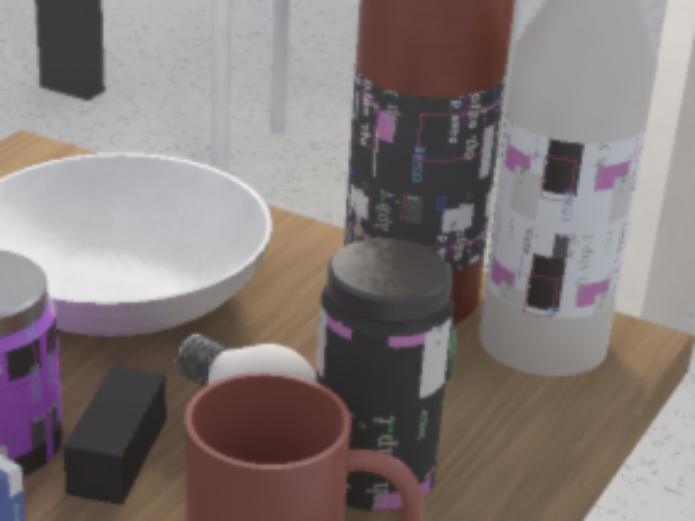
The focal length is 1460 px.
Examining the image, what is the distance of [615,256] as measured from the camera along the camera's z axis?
855mm

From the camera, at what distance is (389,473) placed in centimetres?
67.0

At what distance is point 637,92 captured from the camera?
80.1cm

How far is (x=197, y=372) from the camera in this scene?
2.662 feet

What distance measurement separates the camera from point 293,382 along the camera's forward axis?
703mm

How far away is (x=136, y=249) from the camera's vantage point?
0.97 meters

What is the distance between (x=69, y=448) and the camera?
0.74 meters

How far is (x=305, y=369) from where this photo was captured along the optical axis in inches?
30.90
